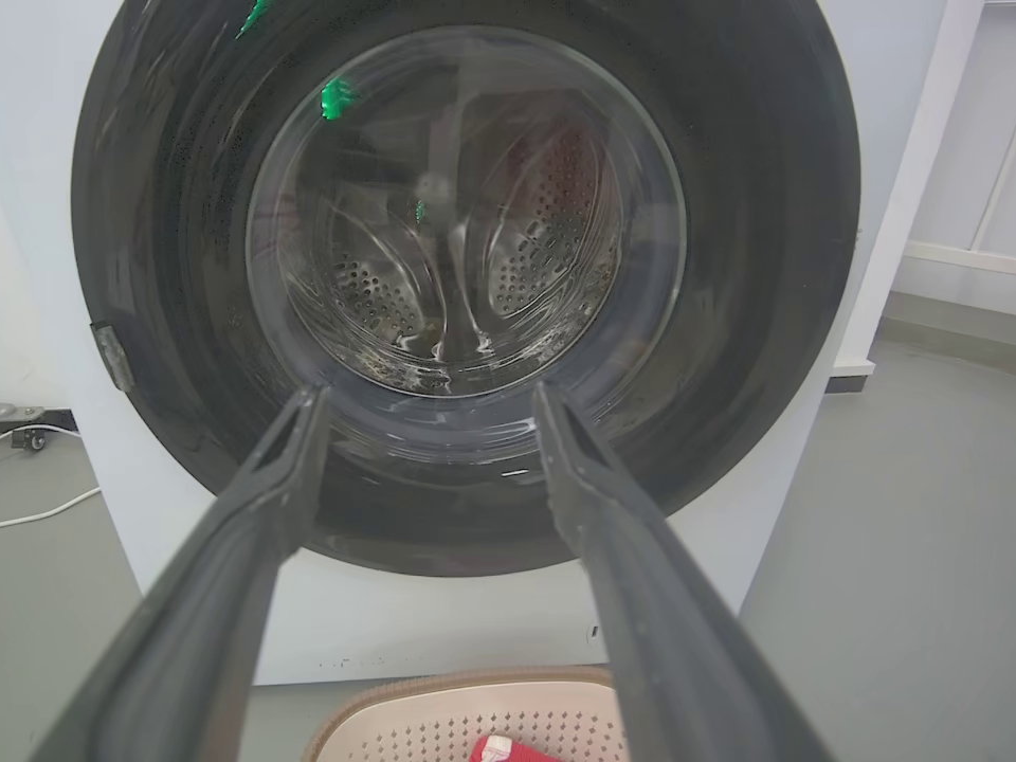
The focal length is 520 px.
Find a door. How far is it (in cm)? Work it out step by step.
Pixel: (755, 266)
Endpoints: (82, 288), (844, 288)
Apparent size = 844 − 82 = 762 px
Real size ≈ 49.2 cm
Depth = focal length × real size ÷ apparent size = 520 × 49.2 ÷ 762 = 33.6 cm
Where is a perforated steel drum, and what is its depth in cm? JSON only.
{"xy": [552, 245], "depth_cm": 41.4}
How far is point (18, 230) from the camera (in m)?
0.33
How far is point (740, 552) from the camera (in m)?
0.51
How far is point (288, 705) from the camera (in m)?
0.57
